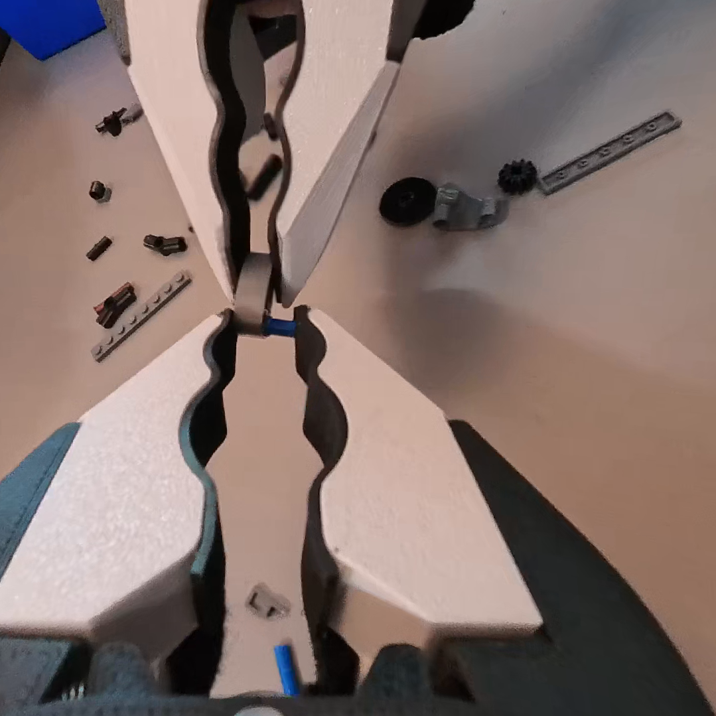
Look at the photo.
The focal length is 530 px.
The distance between the lens and the long grey plate at x=610, y=153 is 21.8 cm.
In the depth comparison of the small blue pin at x=278, y=325 and the bench at x=661, y=354, the closer one is the small blue pin.
From where the picture was taken, pixel x=61, y=293 is about 28.2 cm away.
Judging by eye, pixel x=697, y=81 is 22.2 cm from the camera.
The distance from the camera to pixel x=284, y=3 comes out to 15.1 cm.
Pixel x=484, y=171 is at a depth of 23.4 cm.
From the camera's viewpoint, the farther of pixel x=564, y=443 and the black gear at x=515, y=176 is the black gear at x=515, y=176.
